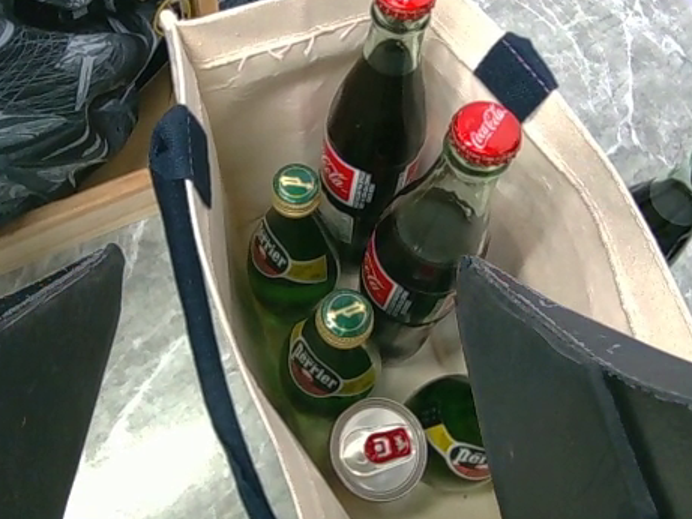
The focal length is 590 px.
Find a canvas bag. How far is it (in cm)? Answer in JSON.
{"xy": [261, 66], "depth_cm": 31.6}
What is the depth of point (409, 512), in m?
0.41
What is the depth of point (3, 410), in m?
0.09
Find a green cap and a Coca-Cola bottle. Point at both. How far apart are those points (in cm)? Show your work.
Green cap: pixel (346, 314), depth ~ 28.8 cm
Coca-Cola bottle: pixel (436, 224), depth ~ 27.7 cm
Offset in the image plane ~ 6.1 cm
Depth offset = 28.8 - 27.7 = 1.1 cm
Straight-line distance = sqrt(offset in the image plane**2 + depth offset**2) = sqrt(6.1**2 + 1.1**2) = 6.2 cm
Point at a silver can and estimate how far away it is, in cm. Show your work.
Pixel: (379, 444)
Edges: (379, 398), (379, 501)
Size in pixels = 501 - 398 = 103 px
Actual size ~ 5.1 cm
Depth = focal length * actual size / size in pixels = 590 * 5.1 / 103 = 29.2 cm
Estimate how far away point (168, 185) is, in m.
0.26
